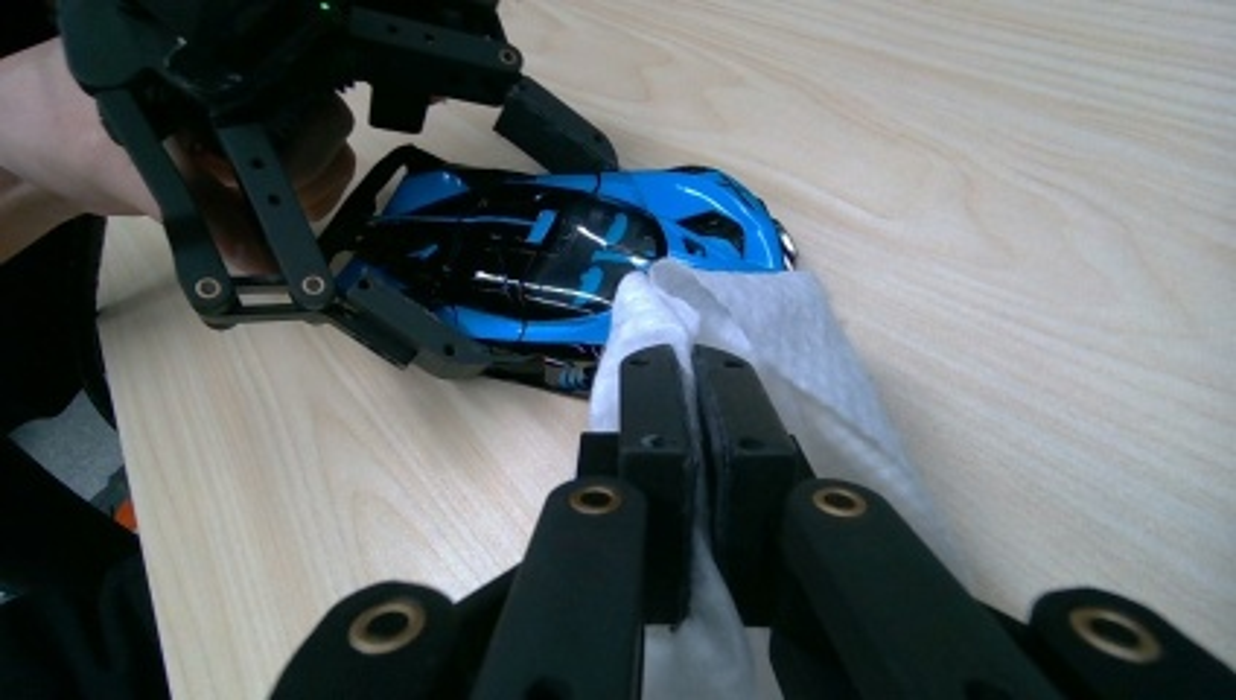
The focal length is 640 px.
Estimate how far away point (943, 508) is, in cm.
12.8
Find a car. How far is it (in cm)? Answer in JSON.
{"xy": [502, 246], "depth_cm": 18.1}
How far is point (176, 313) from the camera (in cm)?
27.7
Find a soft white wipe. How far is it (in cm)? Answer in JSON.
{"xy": [753, 313], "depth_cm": 12.6}
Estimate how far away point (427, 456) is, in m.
0.184
